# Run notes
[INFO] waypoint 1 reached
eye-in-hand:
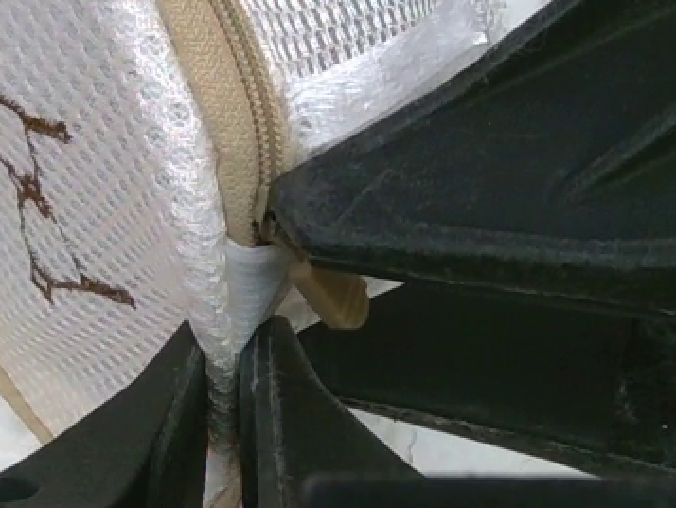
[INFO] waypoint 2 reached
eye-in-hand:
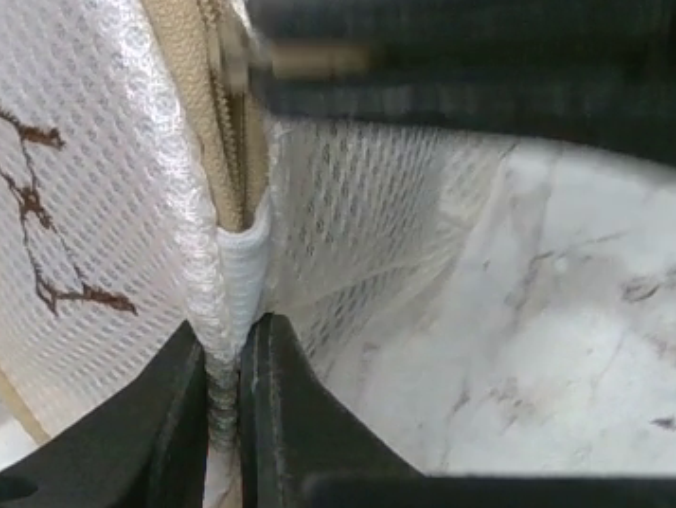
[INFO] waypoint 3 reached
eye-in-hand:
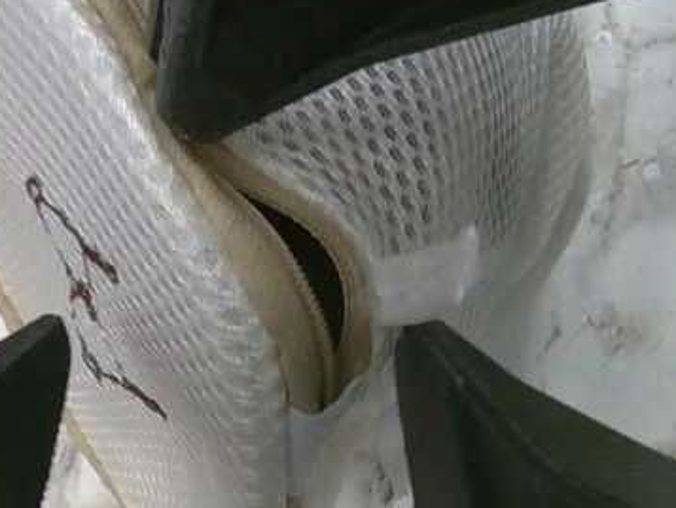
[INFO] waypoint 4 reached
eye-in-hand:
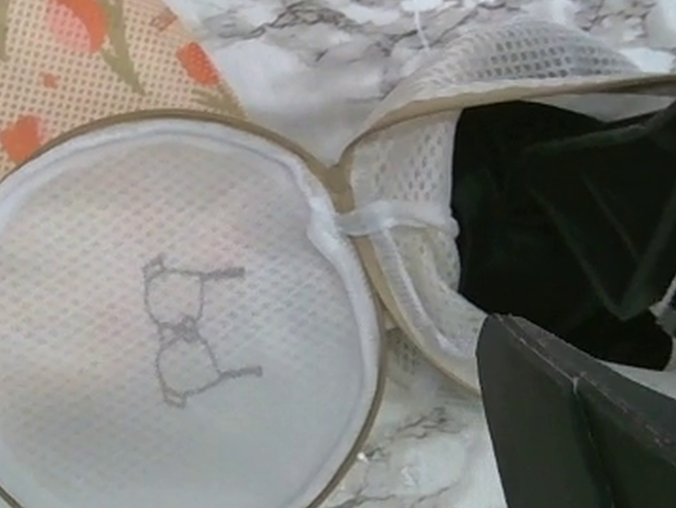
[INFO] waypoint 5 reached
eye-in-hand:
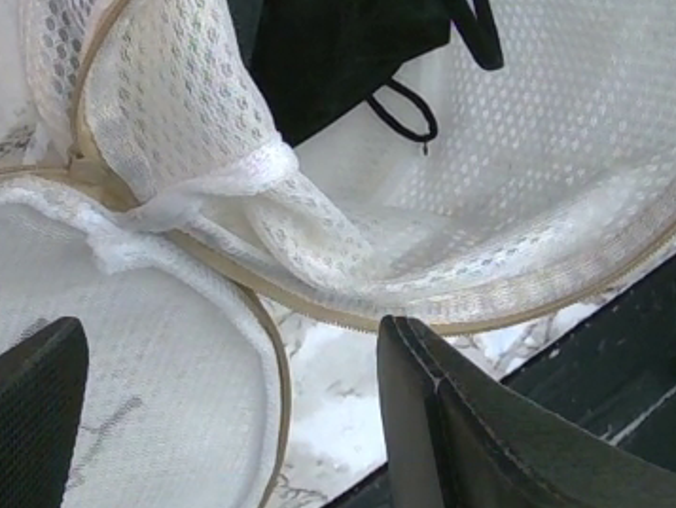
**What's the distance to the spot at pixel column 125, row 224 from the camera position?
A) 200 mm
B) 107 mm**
A

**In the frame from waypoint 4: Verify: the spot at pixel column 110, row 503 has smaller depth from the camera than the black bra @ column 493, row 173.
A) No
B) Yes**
B

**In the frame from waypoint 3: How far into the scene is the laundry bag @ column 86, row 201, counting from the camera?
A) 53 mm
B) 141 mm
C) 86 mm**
B

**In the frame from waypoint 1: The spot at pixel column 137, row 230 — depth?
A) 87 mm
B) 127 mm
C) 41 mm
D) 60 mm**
B

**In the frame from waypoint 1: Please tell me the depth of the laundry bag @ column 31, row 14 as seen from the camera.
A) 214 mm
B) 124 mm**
B

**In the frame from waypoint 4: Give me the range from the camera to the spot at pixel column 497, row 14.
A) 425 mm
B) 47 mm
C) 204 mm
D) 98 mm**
A

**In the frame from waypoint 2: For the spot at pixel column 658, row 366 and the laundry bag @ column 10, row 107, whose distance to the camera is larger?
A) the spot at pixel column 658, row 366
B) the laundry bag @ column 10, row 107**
A

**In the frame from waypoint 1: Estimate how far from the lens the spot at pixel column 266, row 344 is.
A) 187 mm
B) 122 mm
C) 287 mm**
B

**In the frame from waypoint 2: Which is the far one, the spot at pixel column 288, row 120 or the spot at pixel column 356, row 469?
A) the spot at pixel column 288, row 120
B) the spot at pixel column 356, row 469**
A

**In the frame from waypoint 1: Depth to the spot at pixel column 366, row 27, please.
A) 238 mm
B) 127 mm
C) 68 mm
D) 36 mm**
B

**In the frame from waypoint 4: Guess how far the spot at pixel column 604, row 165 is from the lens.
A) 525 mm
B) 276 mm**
B

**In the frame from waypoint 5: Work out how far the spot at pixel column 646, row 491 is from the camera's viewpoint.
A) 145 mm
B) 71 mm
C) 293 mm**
B

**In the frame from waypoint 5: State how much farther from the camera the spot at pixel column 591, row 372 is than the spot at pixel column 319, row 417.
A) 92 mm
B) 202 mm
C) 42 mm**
A

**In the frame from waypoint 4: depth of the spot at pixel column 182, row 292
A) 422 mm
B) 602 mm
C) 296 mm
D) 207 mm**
C

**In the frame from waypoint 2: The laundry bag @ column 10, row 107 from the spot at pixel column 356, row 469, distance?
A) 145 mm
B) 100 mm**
B

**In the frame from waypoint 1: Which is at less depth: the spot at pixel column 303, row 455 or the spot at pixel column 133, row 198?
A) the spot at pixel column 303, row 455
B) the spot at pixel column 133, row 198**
A

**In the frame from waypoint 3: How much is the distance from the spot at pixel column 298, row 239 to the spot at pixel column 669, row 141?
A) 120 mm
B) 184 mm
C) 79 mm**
B

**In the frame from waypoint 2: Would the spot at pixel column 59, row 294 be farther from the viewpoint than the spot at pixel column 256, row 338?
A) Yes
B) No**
A

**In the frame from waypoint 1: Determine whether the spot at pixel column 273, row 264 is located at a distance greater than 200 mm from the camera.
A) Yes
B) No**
B

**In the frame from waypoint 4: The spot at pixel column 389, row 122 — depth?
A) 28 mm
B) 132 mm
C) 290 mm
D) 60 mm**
C

